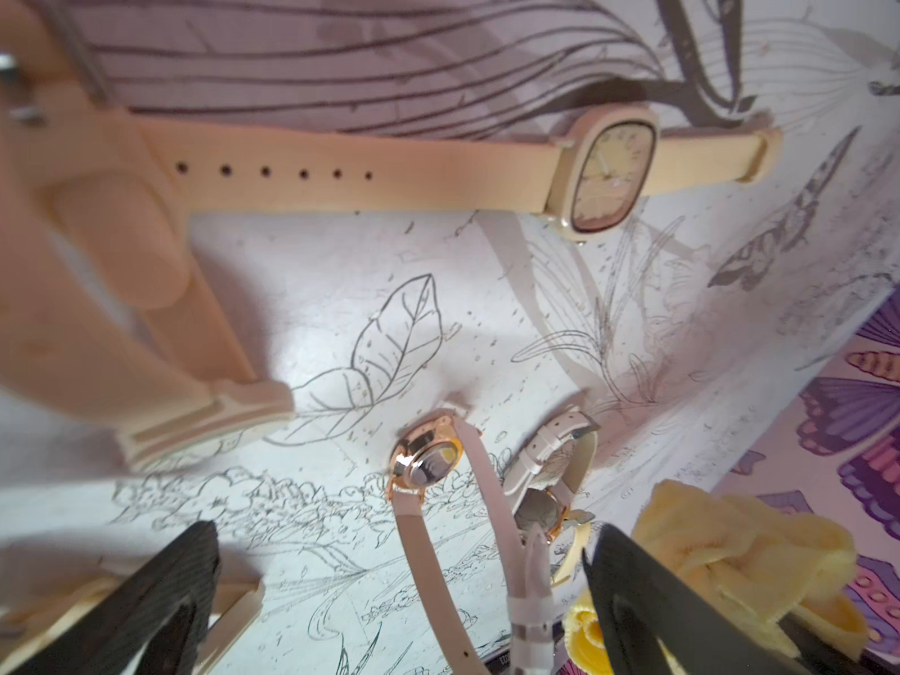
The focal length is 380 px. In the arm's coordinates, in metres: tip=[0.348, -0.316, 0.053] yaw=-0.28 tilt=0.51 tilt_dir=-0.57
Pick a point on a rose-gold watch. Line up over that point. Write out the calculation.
Rose-gold watch: at (424, 462)
Where the gripper would land: (351, 434)
Error right in the image ~ 0.023 m
Error up in the image ~ -0.018 m
Image right, in the arm's axes = (cos(yaw), sin(yaw)) = (cos(-0.28), sin(-0.28)) = (0.961, -0.276)
Image up, in the arm's axes = (-sin(yaw), cos(yaw)) = (0.276, 0.961)
Move = error right * image right + error up * image up = 0.023 * (0.961, -0.276) + (-0.018) * (0.276, 0.961) = (0.017, -0.024) m
Target = tip + move = (0.348, -0.316) + (0.017, -0.024) = (0.365, -0.340) m
Distance to move = sqrt(0.017**2 + (-0.024)**2) = 0.029 m
Lined up before moving (within 0.02 m)? 0.029 >= 0.02, so no
